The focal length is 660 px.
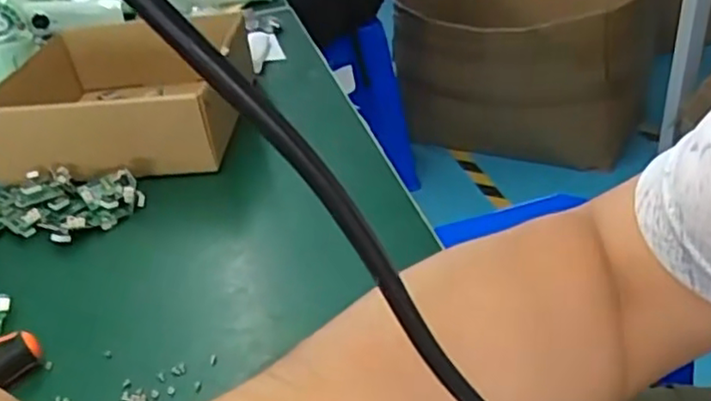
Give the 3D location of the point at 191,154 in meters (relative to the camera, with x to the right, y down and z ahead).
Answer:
(-0.136, -0.038, 0.555)

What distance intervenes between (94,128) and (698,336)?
0.455 m

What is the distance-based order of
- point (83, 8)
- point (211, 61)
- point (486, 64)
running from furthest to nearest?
1. point (486, 64)
2. point (83, 8)
3. point (211, 61)

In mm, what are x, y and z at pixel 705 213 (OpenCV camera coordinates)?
(137, 5, 255)

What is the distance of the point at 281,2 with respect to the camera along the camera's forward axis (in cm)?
96.6

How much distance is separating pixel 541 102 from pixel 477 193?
13.09 inches

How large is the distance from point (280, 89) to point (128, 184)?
0.249 m

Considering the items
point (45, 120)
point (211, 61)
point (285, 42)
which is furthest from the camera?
point (285, 42)

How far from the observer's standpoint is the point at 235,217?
566 millimetres

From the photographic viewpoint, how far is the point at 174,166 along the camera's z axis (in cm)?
56.2

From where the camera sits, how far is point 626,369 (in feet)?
0.947

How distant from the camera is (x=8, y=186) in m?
0.562

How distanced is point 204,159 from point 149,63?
0.210 meters

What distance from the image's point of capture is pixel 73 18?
90.6cm

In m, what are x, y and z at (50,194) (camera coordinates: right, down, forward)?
(-0.238, -0.005, 0.525)

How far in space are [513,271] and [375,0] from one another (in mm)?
1579

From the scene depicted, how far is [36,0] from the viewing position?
89.5 centimetres

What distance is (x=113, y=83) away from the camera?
0.727 meters

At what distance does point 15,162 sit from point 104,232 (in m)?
0.114

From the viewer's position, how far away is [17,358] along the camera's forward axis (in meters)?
0.380

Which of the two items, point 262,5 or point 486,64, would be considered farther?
point 486,64

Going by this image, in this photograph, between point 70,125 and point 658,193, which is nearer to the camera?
point 658,193

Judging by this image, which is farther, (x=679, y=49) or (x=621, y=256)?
(x=679, y=49)
